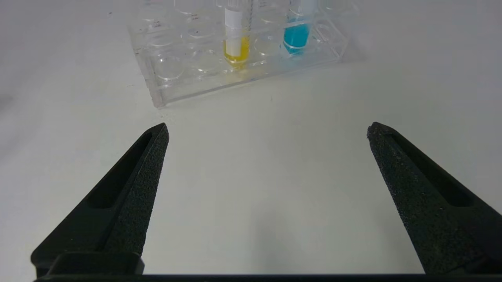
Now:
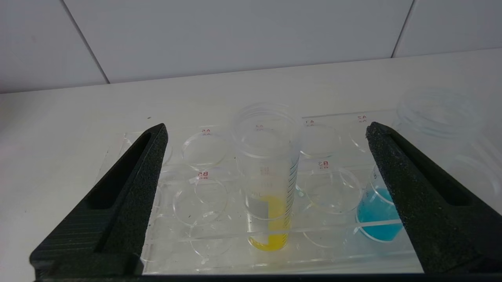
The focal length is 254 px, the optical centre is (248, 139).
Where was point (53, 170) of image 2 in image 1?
[40, 63]
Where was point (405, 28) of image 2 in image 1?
out of view
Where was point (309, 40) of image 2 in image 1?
out of view
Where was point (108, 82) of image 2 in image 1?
out of view
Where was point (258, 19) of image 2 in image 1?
out of view
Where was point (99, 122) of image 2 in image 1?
[59, 23]
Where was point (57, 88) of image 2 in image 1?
out of view
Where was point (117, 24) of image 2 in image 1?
out of view
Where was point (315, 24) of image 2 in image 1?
out of view
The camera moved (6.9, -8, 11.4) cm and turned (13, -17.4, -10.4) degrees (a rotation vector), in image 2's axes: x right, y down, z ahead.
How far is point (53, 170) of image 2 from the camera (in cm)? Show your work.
Match in image 1: (40, 63)
Lens distortion: small
Corrected for the turn = (40, 63) rotated by (-13, 17.4, 10.4) degrees = (160, 107)
Disparity in x = 160 - 53 = 107 px
Pixels from centre = 160 - 248 = -88 px
Depth = (focal length · move right - pixels from centre · move ahead) / disparity = (254 · 6.9 - (-88) · 11.4) / 107 = (1752.6 - (-1003.2)) / 107 = 2755.8 / 107 = 25.8 cm
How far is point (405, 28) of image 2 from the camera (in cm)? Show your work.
Match in image 1: out of view, so can't triangulate
Estimated depth ≈ 32.4 cm
